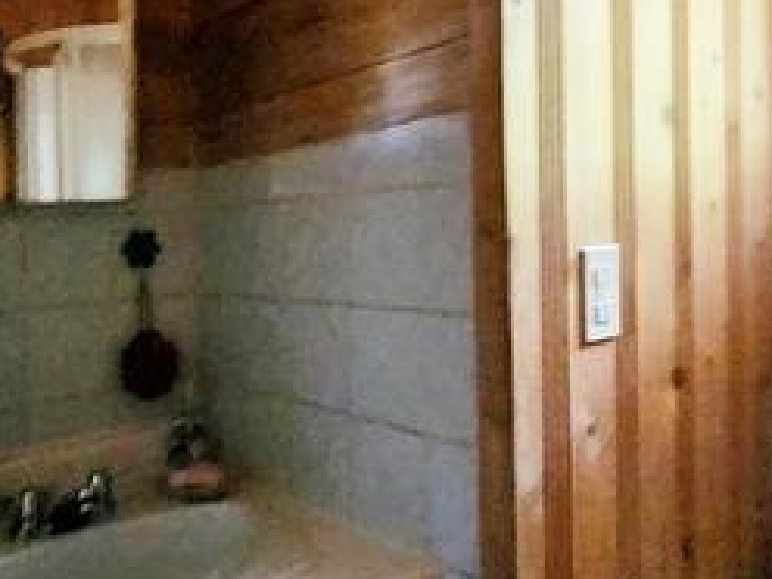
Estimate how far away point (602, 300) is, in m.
1.01
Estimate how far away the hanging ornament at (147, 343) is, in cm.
147.0
